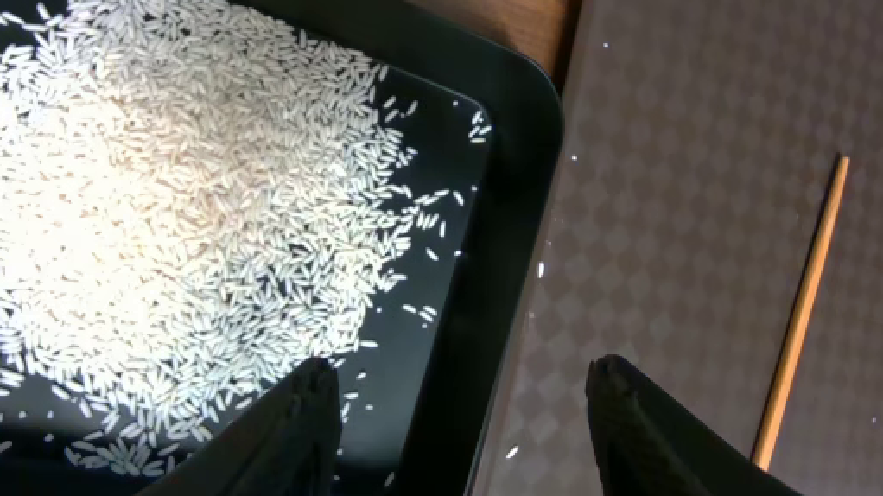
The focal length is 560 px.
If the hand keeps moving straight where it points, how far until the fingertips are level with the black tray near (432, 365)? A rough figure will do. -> 10 centimetres
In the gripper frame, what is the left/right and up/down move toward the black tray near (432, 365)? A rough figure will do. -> 1 centimetre to the left, 9 centimetres down
